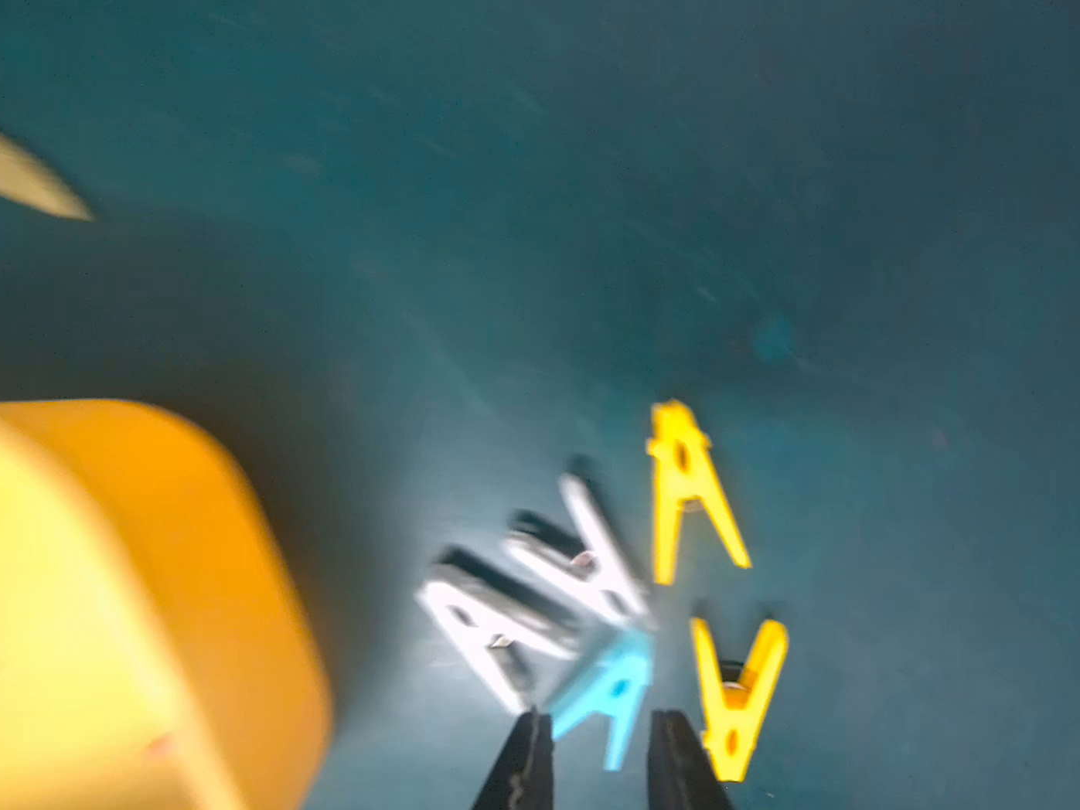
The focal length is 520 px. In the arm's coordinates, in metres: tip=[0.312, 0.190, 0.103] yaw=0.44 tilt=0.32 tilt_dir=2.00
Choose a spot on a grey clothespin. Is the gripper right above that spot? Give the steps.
Grey clothespin: pixel (597, 581)
Going straight down, the gripper lands at: (595, 579)
Gap right in the image ≈ 0.000 m
Gap up in the image ≈ -0.001 m
Image right, in the arm's axes = (cos(yaw), sin(yaw)) = (cos(0.44), sin(0.44)) = (0.905, 0.426)
Image up, in the arm's axes = (-sin(yaw), cos(yaw)) = (-0.426, 0.905)
Move = gap right * image right + gap up * image up = 0.000 * (0.905, 0.426) + (-0.001) * (-0.426, 0.905) = (0.000, -0.001) m
Target = tip + move = (0.312, 0.190) + (0.000, -0.001) = (0.312, 0.189) m
Length of the move = sqrt(0.000^2 + (-0.001)^2) = 0.001 m
Lined up (within 0.02 m)? 0.001 < 0.02, so yes
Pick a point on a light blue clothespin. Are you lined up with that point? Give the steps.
Light blue clothespin: pixel (607, 687)
Going straight down, the gripper lands at: (595, 579)
Gap right in the image ≈ 0.005 m
Gap up in the image ≈ -0.041 m
Image right, in the arm's axes = (cos(yaw), sin(yaw)) = (cos(0.44), sin(0.44)) = (0.905, 0.426)
Image up, in the arm's axes = (-sin(yaw), cos(yaw)) = (-0.426, 0.905)
Move = gap right * image right + gap up * image up = 0.005 * (0.905, 0.426) + (-0.041) * (-0.426, 0.905) = (0.022, -0.035) m
Target = tip + move = (0.312, 0.190) + (0.022, -0.035) = (0.334, 0.155) m
Length of the move = sqrt(0.022^2 + (-0.035)^2) = 0.041 m
Lined up (within 0.02 m)? 0.041 >= 0.02, so no
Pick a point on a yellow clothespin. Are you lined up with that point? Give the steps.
Yellow clothespin: pixel (679, 446)
Going straight down, the gripper lands at: (595, 579)
Gap right in the image ≈ 0.028 m
Gap up in the image ≈ 0.042 m
Image right, in the arm's axes = (cos(yaw), sin(yaw)) = (cos(0.44), sin(0.44)) = (0.905, 0.426)
Image up, in the arm's axes = (-sin(yaw), cos(yaw)) = (-0.426, 0.905)
Move = gap right * image right + gap up * image up = 0.028 * (0.905, 0.426) + 0.042 * (-0.426, 0.905) = (0.007, 0.050) m
Target = tip + move = (0.312, 0.190) + (0.007, 0.050) = (0.319, 0.240) m
Length of the move = sqrt(0.007^2 + 0.050^2) = 0.050 m
Lined up (within 0.02 m)? 0.050 >= 0.02, so no
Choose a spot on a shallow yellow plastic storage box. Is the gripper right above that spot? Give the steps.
Shallow yellow plastic storage box: pixel (81, 709)
Going straight down, the gripper lands at: (595, 579)
Gap right in the image ≈ -0.188 m
Gap up in the image ≈ -0.052 m
Image right, in the arm's axes = (cos(yaw), sin(yaw)) = (cos(0.44), sin(0.44)) = (0.905, 0.426)
Image up, in the arm's axes = (-sin(yaw), cos(yaw)) = (-0.426, 0.905)
Move = gap right * image right + gap up * image up = -0.188 * (0.905, 0.426) + (-0.052) * (-0.426, 0.905) = (-0.148, -0.127) m
Target = tip + move = (0.312, 0.190) + (-0.148, -0.127) = (0.164, 0.063) m
Length of the move = sqrt((-0.148)^2 + (-0.127)^2) = 0.195 m
Lined up (within 0.02 m)? 0.195 >= 0.02, so no
